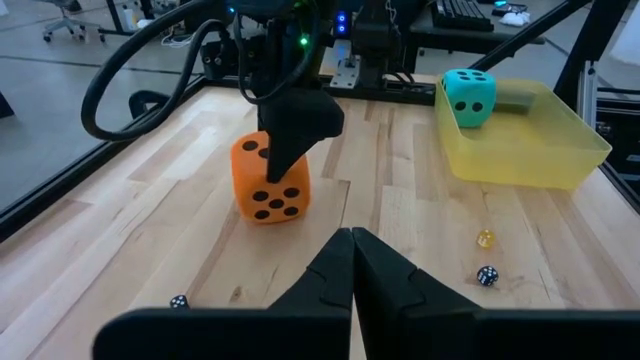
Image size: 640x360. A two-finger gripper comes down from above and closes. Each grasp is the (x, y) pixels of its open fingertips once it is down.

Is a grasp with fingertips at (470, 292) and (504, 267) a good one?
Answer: Yes

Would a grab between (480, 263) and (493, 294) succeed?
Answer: Yes

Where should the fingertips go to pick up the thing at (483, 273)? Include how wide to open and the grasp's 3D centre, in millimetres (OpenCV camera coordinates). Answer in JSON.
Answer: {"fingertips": [[466, 267], [506, 288]], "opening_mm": 39, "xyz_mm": [163, 94, 321]}

